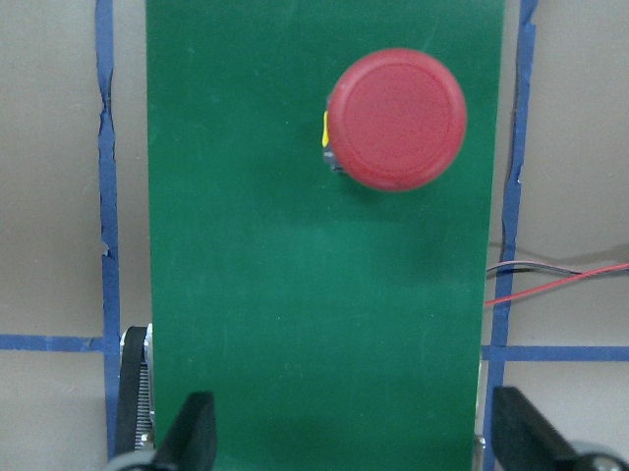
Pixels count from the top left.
1. Teleop here, how wide is the red button so I can set the jaws in millimetres?
around 43 millimetres
